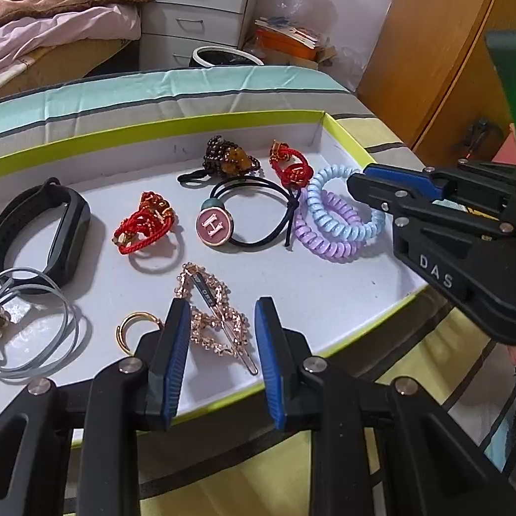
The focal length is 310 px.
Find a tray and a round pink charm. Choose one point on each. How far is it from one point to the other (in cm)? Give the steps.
Tray: at (333, 303), depth ≈ 15.5 cm
Round pink charm: at (212, 224), depth ≈ 16.1 cm
Gap in the image plane ≈ 7.8 cm
Depth gap = 16.1 - 15.5 = 0.6 cm
Straight-line distance = √(gap in the image plane² + depth gap²) = √(7.8² + 0.6²) = 7.8 cm
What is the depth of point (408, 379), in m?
0.065
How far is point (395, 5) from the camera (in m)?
0.940
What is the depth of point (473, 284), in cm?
7.7
